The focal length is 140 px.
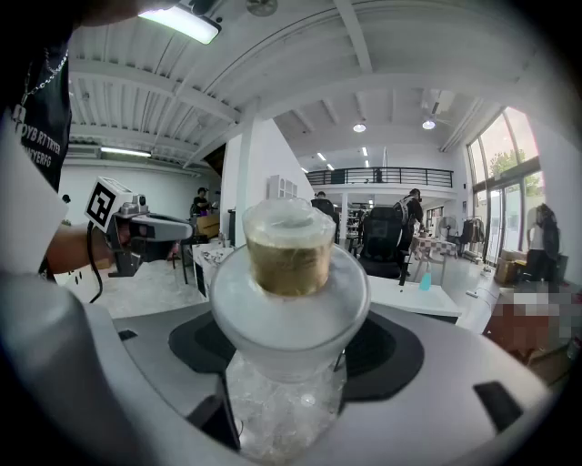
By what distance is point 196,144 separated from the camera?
2651 mm

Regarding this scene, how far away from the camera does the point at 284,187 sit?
3303 mm

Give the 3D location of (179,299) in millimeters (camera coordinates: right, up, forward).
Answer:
(-1693, -1025, 1602)

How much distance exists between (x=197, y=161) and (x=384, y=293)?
4587 mm

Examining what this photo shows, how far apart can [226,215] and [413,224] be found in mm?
3336

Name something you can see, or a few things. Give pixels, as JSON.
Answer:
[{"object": "pale cap", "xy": [289, 238]}]

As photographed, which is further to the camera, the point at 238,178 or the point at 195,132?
the point at 195,132

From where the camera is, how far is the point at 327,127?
6.07 meters

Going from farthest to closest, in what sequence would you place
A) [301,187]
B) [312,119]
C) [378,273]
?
[312,119] → [301,187] → [378,273]

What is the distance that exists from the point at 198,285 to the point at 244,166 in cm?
175.3

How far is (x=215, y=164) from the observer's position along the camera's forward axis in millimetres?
3187

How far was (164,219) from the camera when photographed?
7.98 inches

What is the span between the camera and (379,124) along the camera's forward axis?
4969mm

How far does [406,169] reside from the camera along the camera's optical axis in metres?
4.94

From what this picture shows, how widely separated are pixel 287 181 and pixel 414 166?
20.418 feet

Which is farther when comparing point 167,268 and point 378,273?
point 167,268

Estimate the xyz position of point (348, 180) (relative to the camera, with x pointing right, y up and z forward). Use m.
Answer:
(2.936, 2.654, 6.584)

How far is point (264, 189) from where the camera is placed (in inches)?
122.52
